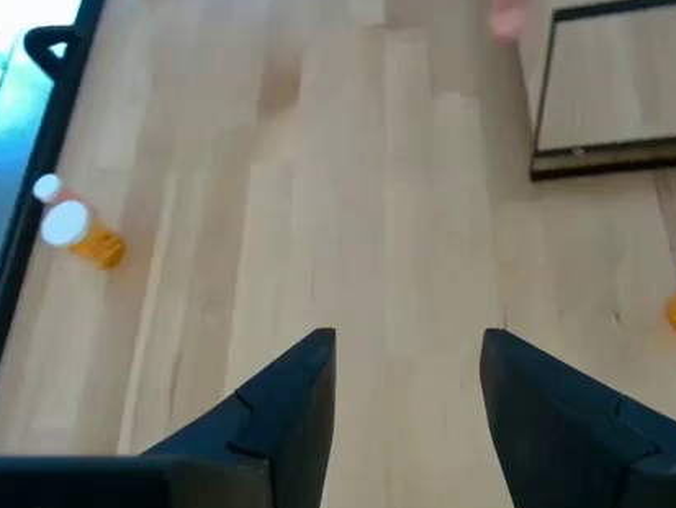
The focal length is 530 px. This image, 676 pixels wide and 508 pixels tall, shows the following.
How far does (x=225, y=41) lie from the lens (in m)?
0.651

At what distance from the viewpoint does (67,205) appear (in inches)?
19.77

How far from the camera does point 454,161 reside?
0.504m

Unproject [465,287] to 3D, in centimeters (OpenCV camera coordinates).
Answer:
(10.9, 2.9, 44.8)

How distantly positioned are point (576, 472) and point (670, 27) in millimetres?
524

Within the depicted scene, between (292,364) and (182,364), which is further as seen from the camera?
(182,364)

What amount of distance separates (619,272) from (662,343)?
64 millimetres

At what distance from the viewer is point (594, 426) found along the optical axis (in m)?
0.065

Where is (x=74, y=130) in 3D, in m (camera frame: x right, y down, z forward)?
(-0.313, -0.147, 0.645)

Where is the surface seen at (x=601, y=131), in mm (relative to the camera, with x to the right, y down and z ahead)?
(217, -100, 429)

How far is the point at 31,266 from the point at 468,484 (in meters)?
0.486

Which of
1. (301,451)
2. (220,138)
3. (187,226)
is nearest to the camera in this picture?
(301,451)

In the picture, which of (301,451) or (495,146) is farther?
(495,146)

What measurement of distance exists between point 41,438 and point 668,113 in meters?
0.610

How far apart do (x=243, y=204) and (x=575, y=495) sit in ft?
1.633

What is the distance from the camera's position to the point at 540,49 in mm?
479

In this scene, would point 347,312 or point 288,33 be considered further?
point 288,33

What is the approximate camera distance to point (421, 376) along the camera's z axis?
0.425m

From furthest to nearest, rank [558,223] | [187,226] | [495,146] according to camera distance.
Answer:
[187,226] → [495,146] → [558,223]

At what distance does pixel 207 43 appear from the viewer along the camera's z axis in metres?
0.657

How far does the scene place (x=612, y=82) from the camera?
44.6 cm

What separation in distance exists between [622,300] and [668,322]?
0.036 meters

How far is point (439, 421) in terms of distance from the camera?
40.6 centimetres
